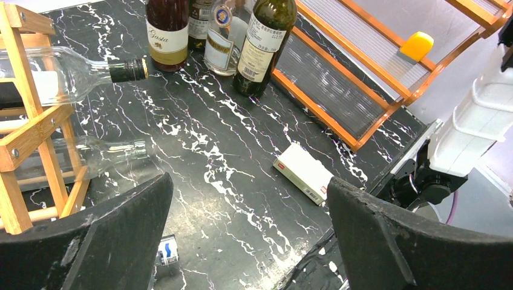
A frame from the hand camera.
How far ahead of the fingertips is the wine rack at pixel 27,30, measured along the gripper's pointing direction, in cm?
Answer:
18.0
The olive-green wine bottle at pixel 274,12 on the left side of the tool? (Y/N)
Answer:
N
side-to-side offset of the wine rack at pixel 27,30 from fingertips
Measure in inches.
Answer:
9.0 left
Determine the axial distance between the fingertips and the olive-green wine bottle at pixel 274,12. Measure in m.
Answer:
0.347
